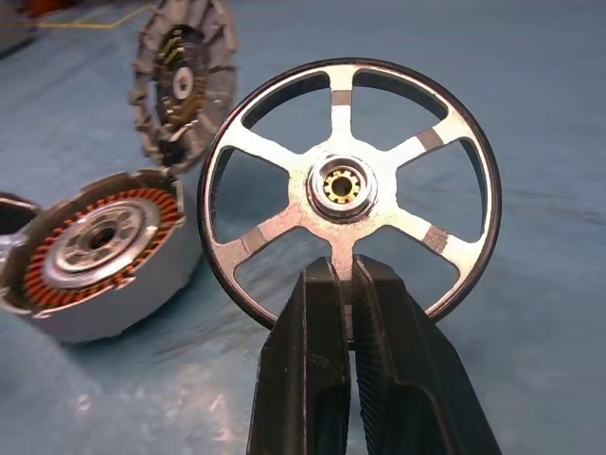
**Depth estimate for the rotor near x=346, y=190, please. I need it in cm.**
10.3 cm

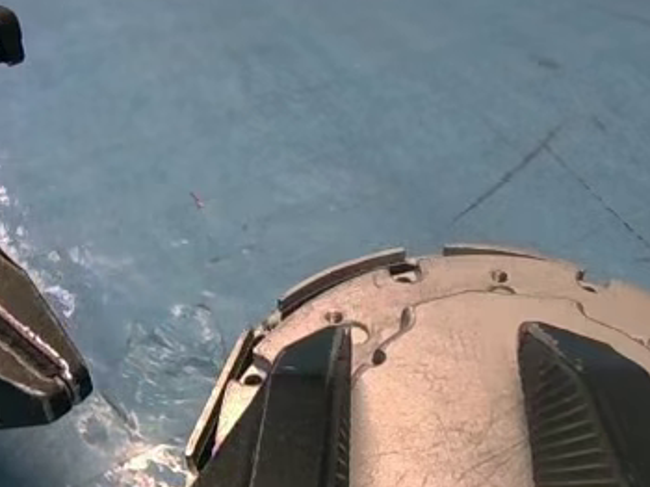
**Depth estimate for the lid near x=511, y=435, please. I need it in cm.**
9.7 cm

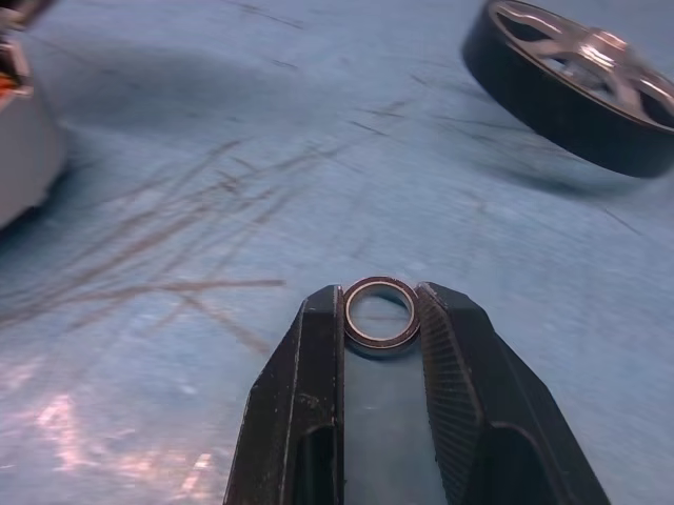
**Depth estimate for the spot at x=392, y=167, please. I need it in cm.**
14.6 cm

